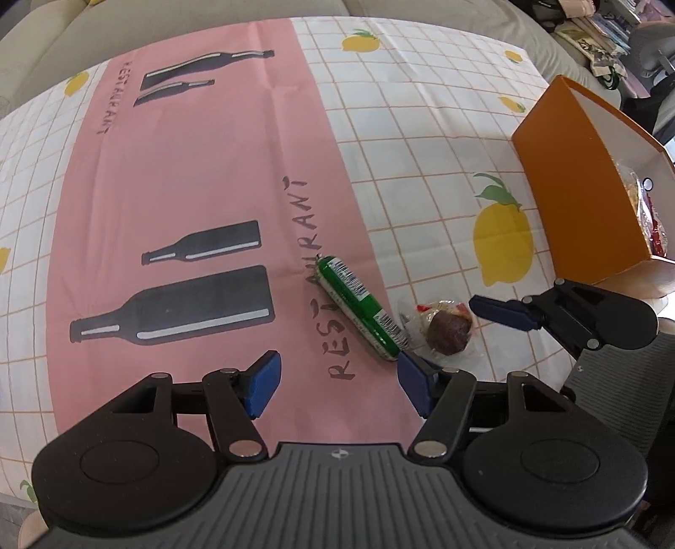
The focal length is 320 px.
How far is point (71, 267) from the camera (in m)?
0.20
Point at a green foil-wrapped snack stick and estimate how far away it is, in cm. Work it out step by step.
Location: (338, 281)
Endpoints: (347, 315), (371, 295)
Apparent size = √((371 - 347)² + (315 - 295)²) = 31 px
Actual size ≈ 2.1 cm
Depth = focal length · actual size / apparent size = 320 · 2.1 / 31 = 21.7 cm
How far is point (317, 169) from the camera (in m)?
0.26
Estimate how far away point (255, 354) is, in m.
0.21
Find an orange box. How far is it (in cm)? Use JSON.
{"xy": [570, 139], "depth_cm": 22.5}
